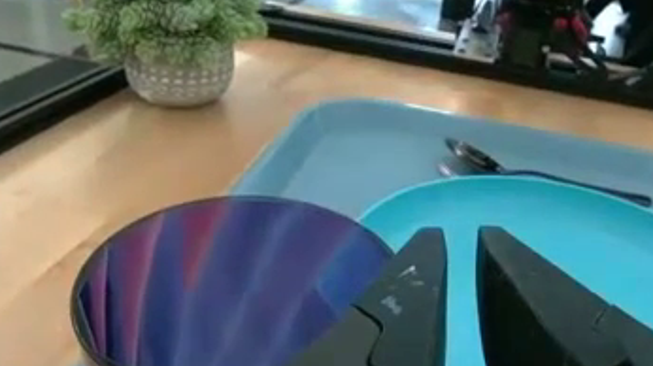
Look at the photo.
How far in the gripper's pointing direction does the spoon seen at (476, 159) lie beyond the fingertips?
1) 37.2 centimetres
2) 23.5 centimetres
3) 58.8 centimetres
1) 37.2 centimetres
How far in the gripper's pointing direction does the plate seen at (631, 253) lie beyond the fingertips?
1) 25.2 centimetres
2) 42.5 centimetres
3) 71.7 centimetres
1) 25.2 centimetres
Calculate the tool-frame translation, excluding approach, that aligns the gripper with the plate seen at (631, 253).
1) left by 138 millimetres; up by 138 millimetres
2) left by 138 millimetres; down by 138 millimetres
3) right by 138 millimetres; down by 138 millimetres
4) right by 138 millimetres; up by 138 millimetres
3) right by 138 millimetres; down by 138 millimetres
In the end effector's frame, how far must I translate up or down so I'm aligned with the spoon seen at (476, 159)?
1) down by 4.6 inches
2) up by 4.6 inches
1) down by 4.6 inches
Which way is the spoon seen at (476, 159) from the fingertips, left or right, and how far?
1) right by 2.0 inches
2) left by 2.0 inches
1) right by 2.0 inches
